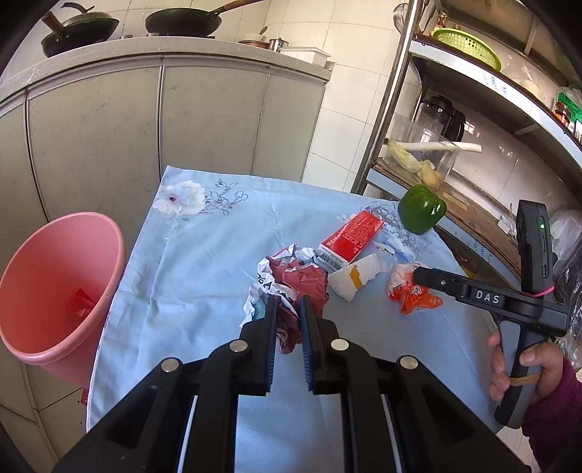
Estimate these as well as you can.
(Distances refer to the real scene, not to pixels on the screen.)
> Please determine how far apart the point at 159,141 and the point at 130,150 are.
9.0 cm.
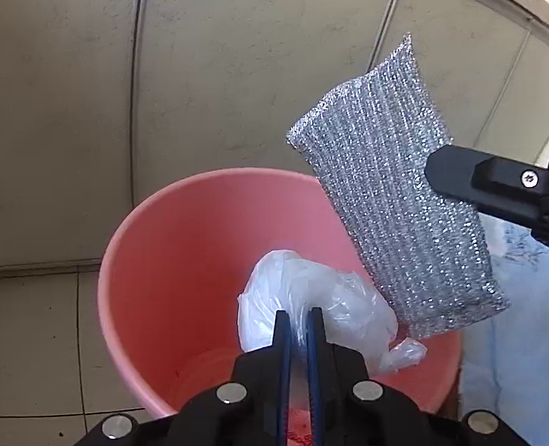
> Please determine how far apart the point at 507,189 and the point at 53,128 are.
58.7 cm.
